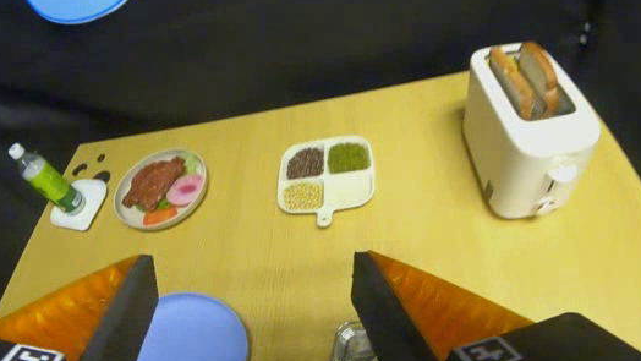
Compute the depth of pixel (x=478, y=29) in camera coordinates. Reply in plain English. Pixel (x=478, y=29) is at a depth of 780 mm.
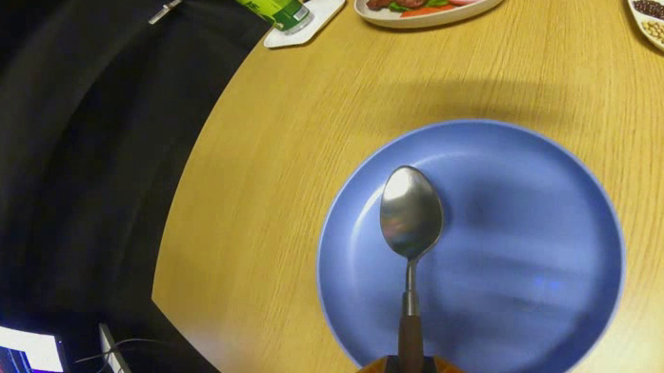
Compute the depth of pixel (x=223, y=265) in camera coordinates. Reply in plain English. Pixel (x=223, y=265) is at a depth of 315 mm.
